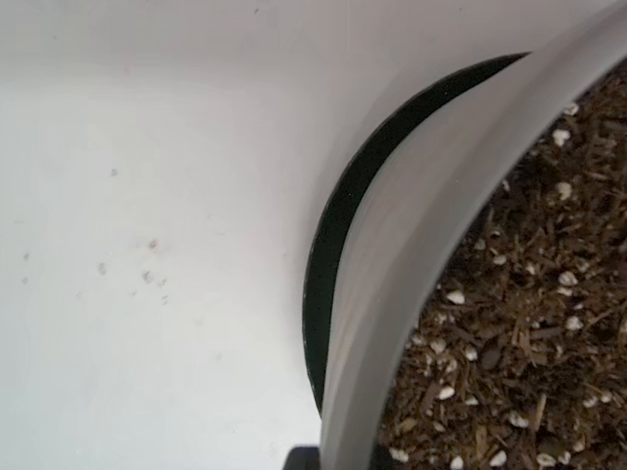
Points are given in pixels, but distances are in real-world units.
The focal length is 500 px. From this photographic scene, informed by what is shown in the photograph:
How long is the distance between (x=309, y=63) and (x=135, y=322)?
0.147 m

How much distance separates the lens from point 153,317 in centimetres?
25.9

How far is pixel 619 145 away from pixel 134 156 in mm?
207

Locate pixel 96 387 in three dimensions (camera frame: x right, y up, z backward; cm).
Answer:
(-10.7, -6.9, -26.5)

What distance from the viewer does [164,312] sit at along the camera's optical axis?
0.846 ft

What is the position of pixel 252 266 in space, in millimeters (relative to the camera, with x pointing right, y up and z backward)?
(-29, -13, -253)

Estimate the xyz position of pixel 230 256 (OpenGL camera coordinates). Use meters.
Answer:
(-0.040, -0.009, -0.253)

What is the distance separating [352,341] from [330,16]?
194 millimetres

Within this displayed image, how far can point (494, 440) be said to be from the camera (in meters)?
0.139

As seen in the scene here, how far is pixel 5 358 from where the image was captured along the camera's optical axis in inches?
10.45

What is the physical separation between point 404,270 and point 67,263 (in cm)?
22.8

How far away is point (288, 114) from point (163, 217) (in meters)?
0.077

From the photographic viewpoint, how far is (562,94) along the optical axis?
70mm

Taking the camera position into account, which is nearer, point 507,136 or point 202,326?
point 507,136

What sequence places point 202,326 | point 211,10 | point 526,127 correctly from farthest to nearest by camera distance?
point 202,326 → point 211,10 → point 526,127

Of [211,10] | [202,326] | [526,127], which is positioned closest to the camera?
[526,127]

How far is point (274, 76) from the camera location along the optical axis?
24.0 cm

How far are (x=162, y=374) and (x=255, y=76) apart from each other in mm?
145

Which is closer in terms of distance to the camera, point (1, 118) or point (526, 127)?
point (526, 127)

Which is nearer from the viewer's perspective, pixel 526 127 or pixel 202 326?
pixel 526 127

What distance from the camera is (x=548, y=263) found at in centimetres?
13.6

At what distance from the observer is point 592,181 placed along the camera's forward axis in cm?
13.0

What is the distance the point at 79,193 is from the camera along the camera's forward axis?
0.252 m
